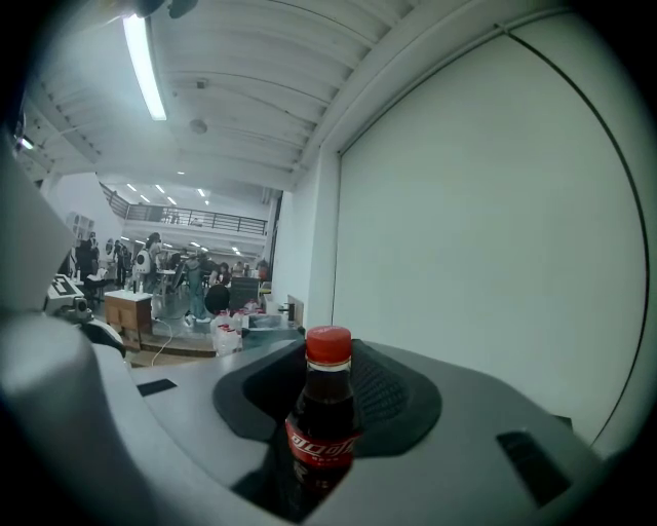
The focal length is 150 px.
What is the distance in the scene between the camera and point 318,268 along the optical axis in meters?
1.332

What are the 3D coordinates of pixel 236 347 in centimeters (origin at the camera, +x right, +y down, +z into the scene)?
(-106.3, 96.2, 149.4)

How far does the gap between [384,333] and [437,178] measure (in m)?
0.845

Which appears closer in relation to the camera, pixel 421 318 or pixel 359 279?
pixel 421 318

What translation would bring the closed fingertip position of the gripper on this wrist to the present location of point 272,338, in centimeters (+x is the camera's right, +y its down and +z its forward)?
(-44.5, 54.1, 101.6)

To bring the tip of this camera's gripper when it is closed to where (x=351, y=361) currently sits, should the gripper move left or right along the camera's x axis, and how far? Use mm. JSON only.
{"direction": "right", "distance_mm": 23}

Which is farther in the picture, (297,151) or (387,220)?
(297,151)

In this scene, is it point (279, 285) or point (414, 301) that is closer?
point (414, 301)

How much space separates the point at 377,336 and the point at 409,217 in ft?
2.263

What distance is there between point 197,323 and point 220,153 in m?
2.680

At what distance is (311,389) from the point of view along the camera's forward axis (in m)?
0.096

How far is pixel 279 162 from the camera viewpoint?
2.051 meters

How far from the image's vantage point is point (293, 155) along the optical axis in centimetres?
192.9

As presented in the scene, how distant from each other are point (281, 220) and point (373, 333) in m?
2.821

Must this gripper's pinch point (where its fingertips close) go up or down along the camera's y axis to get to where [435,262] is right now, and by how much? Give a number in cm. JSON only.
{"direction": "up", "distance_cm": 5.9}

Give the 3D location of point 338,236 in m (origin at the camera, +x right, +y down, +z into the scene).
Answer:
(0.079, -0.242, 1.371)

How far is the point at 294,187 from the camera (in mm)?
2381

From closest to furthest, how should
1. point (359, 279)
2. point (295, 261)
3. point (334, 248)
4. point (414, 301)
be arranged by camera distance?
point (414, 301) → point (359, 279) → point (334, 248) → point (295, 261)

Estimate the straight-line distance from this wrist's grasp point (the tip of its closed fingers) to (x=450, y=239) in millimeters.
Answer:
685

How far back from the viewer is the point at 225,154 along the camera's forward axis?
174.0 cm

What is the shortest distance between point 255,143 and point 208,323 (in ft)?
9.311

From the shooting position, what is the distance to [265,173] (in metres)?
2.175

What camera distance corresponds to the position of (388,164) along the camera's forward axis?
875mm

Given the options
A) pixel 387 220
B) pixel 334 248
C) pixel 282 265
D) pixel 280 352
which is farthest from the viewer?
pixel 282 265

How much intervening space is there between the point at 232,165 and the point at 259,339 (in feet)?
8.088

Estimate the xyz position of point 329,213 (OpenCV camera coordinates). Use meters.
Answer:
(-0.004, -0.467, 1.387)

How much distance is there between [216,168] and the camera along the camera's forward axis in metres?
1.860
